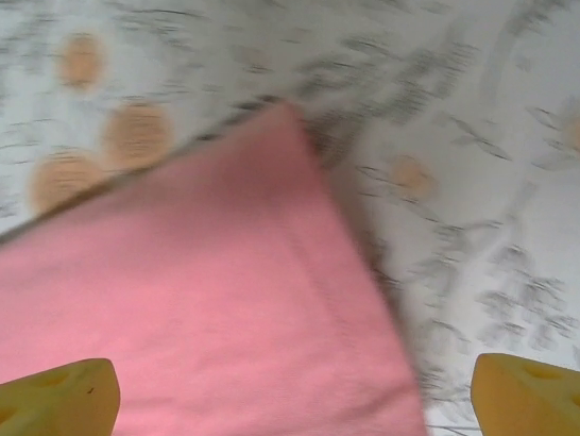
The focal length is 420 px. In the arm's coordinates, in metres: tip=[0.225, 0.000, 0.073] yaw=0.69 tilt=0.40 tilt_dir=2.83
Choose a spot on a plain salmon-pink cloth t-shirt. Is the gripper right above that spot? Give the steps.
Plain salmon-pink cloth t-shirt: pixel (215, 275)
Spot straight below the gripper: (330, 294)
Error right in the image: about -0.046 m
Error up in the image: about 0.006 m
Image right, in the arm's axes = (cos(yaw), sin(yaw)) = (cos(0.69), sin(0.69)) = (0.771, 0.637)
Image up, in the arm's axes = (-sin(yaw), cos(yaw)) = (-0.637, 0.771)
Move = error right * image right + error up * image up = -0.046 * (0.771, 0.637) + 0.006 * (-0.637, 0.771) = (-0.039, -0.025) m
Target = tip + move = (0.225, 0.000) + (-0.039, -0.025) = (0.186, -0.025) m
Length of the move = sqrt((-0.039)^2 + (-0.025)^2) = 0.046 m
Lined up (within 0.02 m)? 0.046 >= 0.02, so no
